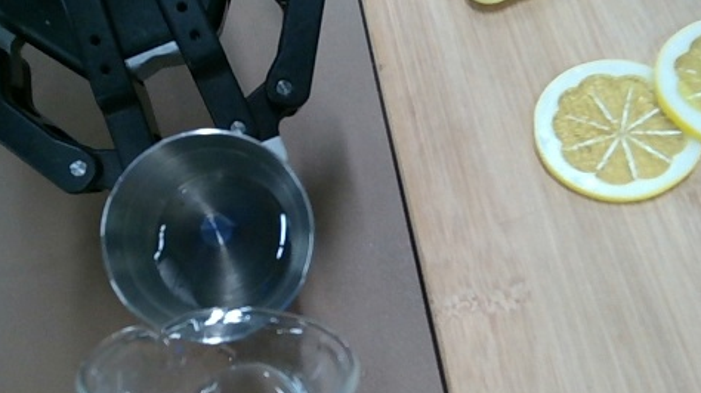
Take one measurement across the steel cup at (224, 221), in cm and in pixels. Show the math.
True span ≈ 5.6 cm
Endpoints: (100, 236), (312, 211)
Span in the image = sqrt((312 - 100)^2 + (236 - 211)^2) = 213 px
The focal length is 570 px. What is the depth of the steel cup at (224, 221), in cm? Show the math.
Depth = focal length * true span / span in the image = 570 * 5.6 / 213 = 15.0 cm
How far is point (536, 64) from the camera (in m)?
0.236
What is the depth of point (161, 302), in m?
0.156
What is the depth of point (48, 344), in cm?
27.2
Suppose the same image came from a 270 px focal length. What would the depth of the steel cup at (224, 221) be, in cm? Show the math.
Depth = focal length * true span / span in the image = 270 * 5.6 / 213 = 7.1 cm
